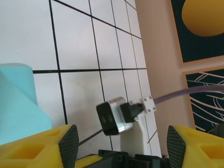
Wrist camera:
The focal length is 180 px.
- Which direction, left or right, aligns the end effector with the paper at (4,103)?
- Left!
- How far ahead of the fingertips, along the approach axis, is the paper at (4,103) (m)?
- Looks like 0.058 meters.
